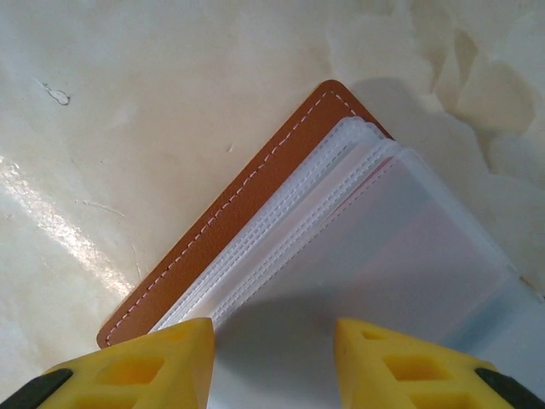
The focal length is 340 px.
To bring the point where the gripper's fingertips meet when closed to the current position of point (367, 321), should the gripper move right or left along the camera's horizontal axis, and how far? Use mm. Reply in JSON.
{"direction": "right", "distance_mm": 28}

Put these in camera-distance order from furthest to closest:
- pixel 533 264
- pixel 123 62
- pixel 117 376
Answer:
pixel 533 264 → pixel 123 62 → pixel 117 376

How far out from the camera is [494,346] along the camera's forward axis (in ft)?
0.350

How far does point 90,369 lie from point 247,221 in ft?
0.175

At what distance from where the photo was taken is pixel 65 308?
9.8 cm

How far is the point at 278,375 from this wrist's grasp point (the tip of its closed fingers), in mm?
18

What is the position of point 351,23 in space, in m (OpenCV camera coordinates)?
(0.023, -0.055, 0.098)

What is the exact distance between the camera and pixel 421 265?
99mm

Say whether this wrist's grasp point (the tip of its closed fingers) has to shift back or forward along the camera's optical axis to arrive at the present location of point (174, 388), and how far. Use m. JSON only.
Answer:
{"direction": "back", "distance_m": 0.034}

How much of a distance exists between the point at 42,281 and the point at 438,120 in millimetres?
130

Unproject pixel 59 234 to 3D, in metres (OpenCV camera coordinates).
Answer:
(-0.061, 0.008, 0.095)

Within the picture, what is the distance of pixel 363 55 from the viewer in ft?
0.329

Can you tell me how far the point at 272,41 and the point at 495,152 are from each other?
3.20 inches

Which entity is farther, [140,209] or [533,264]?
[533,264]

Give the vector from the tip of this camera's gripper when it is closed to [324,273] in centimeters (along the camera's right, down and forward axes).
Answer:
(1.4, -1.6, 0.4)

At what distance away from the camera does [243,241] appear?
100 mm

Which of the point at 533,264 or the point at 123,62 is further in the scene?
the point at 533,264

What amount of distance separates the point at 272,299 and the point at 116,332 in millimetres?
49

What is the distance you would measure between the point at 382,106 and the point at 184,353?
0.088 meters

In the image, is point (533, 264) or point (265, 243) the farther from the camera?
point (533, 264)

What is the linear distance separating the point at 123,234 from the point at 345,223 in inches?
2.53

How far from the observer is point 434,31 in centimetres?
10.2

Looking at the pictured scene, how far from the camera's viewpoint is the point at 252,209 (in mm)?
101

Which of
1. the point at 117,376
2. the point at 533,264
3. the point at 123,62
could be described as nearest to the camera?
the point at 117,376

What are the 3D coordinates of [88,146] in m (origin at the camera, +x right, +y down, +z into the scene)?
(-0.052, -0.017, 0.093)

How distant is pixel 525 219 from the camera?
11.6 cm

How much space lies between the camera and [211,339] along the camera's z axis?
3.52 inches
